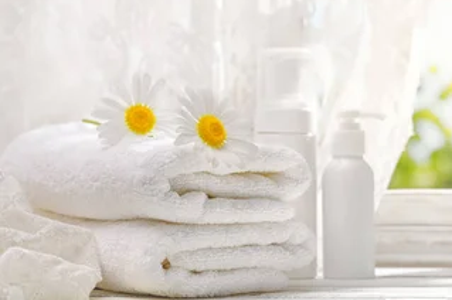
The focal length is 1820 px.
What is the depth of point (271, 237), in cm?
157.1
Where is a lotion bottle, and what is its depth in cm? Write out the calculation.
Position in the image: (291, 125)
Edge pixels: (279, 48), (313, 278)
Size in the image = sqrt((313 - 279)^2 + (278 - 48)^2) = 232 px
Physical size ≈ 21.3 cm
Distance = focal length * physical size / size in the image = 1820 * 21.3 / 232 = 167.1 cm
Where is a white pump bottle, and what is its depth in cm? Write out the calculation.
Position in the image: (349, 204)
Edge pixels: (349, 112), (349, 278)
Size in the image = 278 - 112 = 166 px
Physical size ≈ 15.1 cm
Distance = focal length * physical size / size in the image = 1820 * 15.1 / 166 = 165.6 cm
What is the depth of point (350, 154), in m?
1.65
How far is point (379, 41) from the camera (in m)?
1.73
